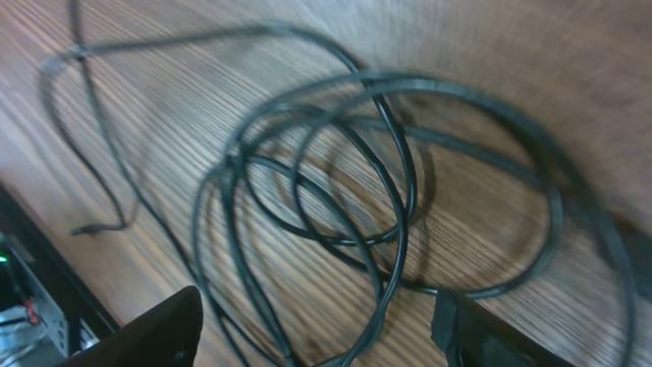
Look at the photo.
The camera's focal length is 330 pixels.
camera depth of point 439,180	116 millimeters
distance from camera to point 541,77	94 millimeters
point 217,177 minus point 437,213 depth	56 millimeters
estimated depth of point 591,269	99 millimeters
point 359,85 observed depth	123 millimeters
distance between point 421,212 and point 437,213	6 millimeters
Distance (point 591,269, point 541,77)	59 millimeters
